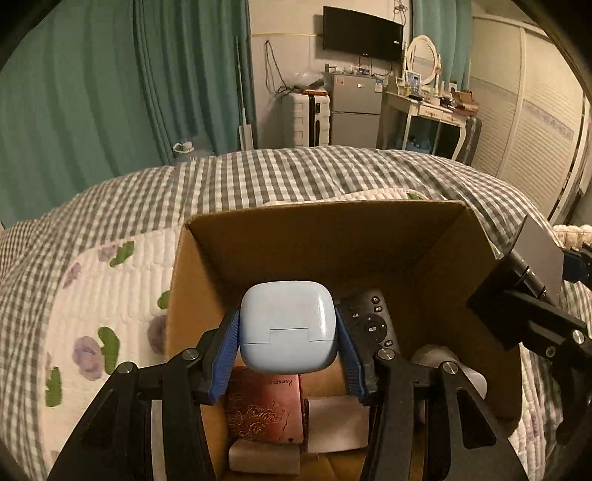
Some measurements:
what is distance between the point at <377, 381> and the point at <366, 130>
(a) 103.6 cm
(b) 184.5 cm
(c) 328.9 cm
Answer: (b) 184.5 cm
i need the depth for the point at <377, 381>
(a) 6.5 cm
(b) 9.3 cm
(c) 4.5 cm
(d) 13.4 cm
Answer: (a) 6.5 cm
I'm trying to figure out if the point at <457, 242> or the point at <374, 260> is closer to the camera. Which?
(a) the point at <374, 260>
(b) the point at <457, 242>
Answer: (b) the point at <457, 242>
